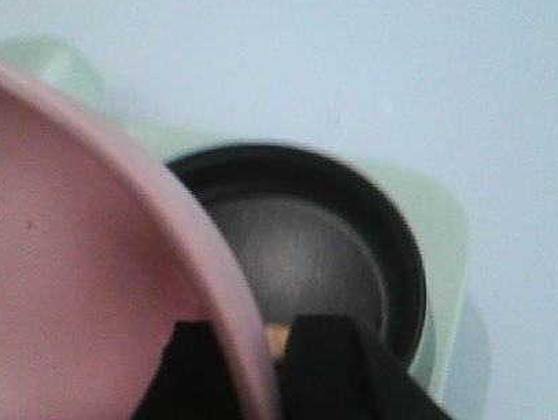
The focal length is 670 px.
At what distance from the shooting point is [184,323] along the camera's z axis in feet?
0.35

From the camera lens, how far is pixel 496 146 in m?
0.40

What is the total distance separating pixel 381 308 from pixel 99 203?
0.19m

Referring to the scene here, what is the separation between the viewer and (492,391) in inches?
12.88

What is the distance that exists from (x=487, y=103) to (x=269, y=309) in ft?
0.66

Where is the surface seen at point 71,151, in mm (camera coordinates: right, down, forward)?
(-38, -11, 122)

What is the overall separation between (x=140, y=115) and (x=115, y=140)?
35.3cm

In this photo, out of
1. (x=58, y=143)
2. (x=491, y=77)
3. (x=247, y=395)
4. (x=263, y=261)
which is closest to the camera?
(x=247, y=395)

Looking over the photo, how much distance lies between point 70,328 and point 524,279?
271 mm

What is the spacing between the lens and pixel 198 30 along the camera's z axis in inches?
18.88

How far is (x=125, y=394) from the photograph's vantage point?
0.14 metres

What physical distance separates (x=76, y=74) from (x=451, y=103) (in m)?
0.23

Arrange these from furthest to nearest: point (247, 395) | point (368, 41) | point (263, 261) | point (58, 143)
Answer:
1. point (368, 41)
2. point (263, 261)
3. point (58, 143)
4. point (247, 395)

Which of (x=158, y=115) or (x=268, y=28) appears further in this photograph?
(x=268, y=28)

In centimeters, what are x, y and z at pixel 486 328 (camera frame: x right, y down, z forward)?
(10.3, 5.9, 34.3)

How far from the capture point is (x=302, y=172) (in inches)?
12.94

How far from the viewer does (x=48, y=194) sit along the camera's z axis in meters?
0.13

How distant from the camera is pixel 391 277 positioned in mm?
293

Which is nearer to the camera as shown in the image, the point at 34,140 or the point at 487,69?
the point at 34,140

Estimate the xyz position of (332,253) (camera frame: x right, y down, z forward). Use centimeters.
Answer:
(2.5, 2.0, 31.3)

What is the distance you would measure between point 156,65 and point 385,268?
24.8 cm

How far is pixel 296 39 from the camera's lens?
46.1 cm

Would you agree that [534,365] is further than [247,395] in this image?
Yes
